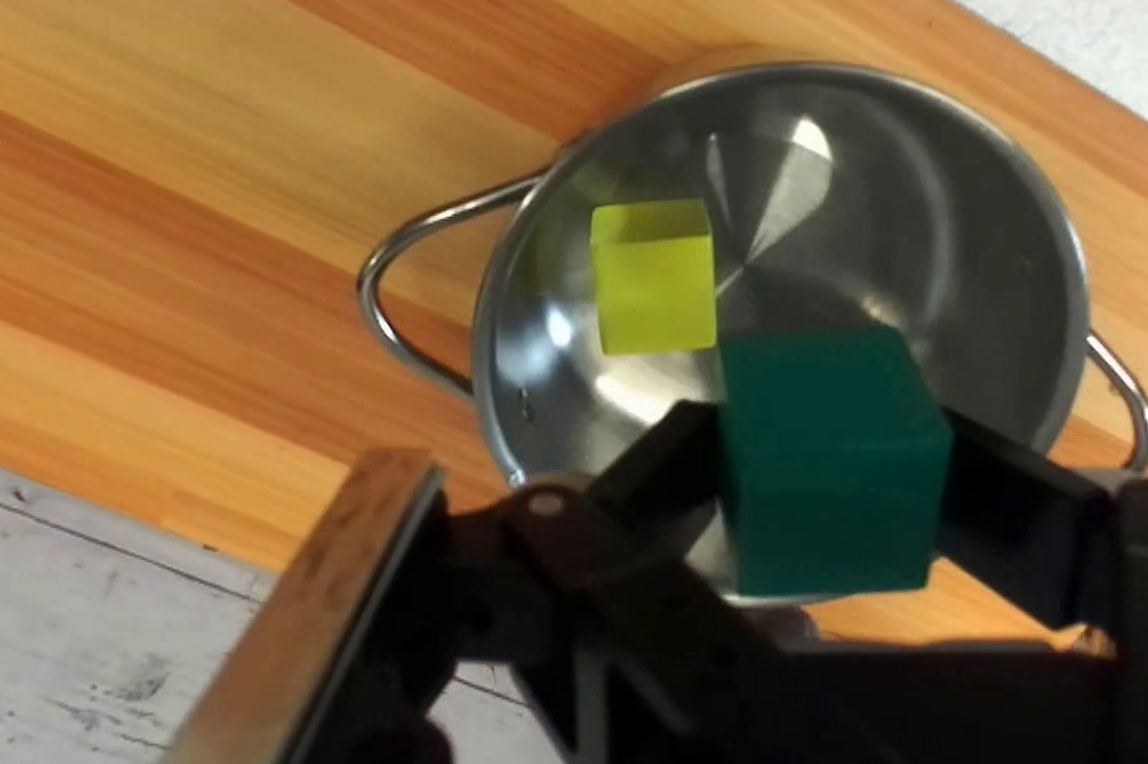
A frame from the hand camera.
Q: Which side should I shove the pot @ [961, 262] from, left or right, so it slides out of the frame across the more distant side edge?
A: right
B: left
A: A
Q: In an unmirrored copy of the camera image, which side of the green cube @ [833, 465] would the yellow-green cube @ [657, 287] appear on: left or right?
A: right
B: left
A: B
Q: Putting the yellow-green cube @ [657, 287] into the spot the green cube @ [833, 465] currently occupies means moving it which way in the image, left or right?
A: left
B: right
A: B
